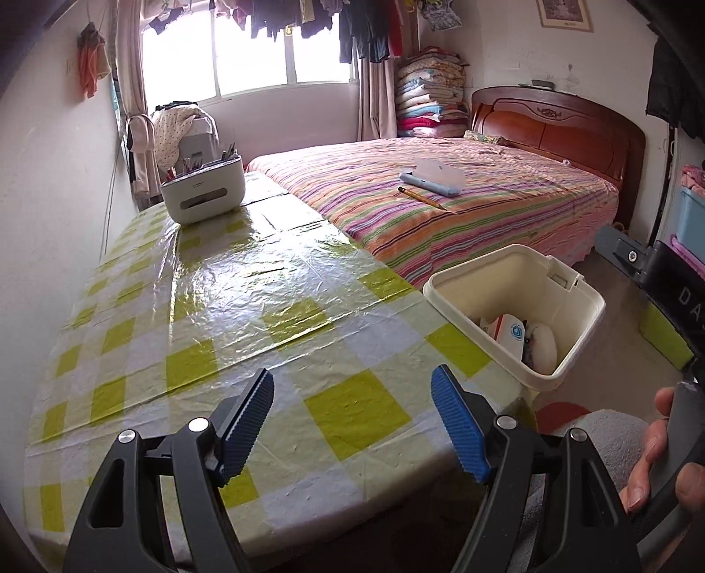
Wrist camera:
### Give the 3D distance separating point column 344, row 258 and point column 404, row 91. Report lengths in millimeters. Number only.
2902

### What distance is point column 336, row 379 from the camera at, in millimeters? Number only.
202

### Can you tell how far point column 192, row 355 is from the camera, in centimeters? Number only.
22.7

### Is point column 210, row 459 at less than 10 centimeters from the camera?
yes

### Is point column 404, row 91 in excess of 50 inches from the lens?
yes

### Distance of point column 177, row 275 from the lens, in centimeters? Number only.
35.7

